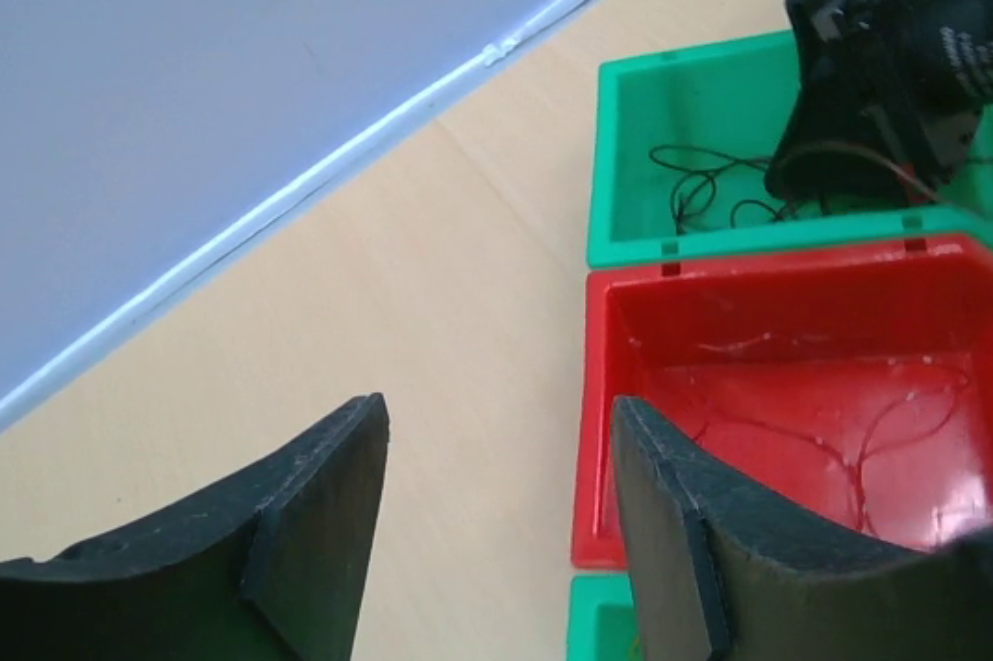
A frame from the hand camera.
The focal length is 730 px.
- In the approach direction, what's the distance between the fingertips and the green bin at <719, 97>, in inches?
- Estimated 9.4 inches.
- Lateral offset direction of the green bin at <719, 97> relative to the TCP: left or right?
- Right, judging by the image.
